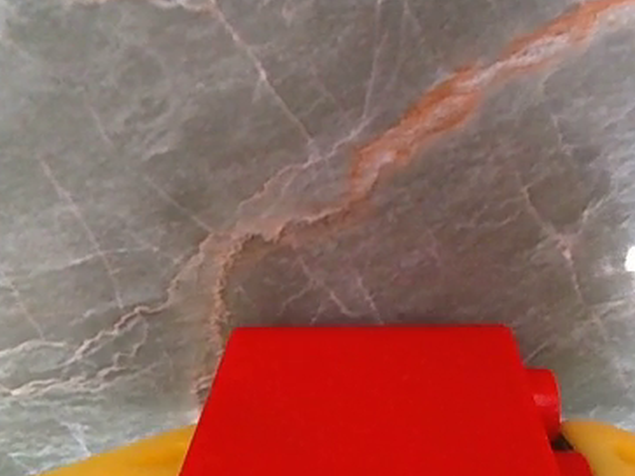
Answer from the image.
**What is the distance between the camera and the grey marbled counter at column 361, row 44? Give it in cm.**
About 8 centimetres

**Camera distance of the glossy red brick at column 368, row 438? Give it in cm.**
About 8 centimetres

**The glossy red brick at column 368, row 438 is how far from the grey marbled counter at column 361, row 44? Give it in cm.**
About 5 centimetres

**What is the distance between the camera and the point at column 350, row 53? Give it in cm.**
About 8 centimetres

